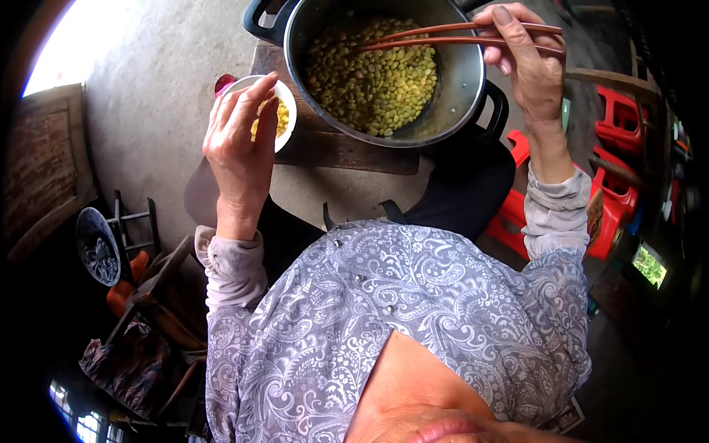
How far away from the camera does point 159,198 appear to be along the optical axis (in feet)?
2.437

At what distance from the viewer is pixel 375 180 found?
2.578ft

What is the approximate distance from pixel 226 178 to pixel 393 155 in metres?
0.289

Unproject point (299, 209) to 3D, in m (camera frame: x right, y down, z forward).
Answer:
(-0.183, -0.028, 0.789)

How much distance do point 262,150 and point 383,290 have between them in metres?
0.188

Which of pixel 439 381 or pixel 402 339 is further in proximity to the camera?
pixel 402 339

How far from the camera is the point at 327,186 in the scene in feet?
2.547

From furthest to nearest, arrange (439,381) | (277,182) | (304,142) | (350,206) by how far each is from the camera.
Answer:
(350,206)
(277,182)
(304,142)
(439,381)

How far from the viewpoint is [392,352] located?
0.168 m

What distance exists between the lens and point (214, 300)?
0.276 meters

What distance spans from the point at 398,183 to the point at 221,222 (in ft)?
2.170

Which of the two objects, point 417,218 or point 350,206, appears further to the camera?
point 350,206

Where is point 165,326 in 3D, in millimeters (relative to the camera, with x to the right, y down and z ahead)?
(-666, 391, 540)

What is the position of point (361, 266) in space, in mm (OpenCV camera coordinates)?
(11, 55, 252)

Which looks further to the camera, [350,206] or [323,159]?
[350,206]

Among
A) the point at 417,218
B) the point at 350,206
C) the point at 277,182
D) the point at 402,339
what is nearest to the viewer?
the point at 402,339

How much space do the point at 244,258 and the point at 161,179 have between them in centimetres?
87.1

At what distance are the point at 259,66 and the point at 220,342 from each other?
16.78 inches

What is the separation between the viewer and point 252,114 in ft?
0.557

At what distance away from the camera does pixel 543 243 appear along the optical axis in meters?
0.227

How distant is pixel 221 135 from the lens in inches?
6.41

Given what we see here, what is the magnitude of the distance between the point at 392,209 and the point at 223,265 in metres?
0.362

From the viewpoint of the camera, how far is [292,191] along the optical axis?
761mm
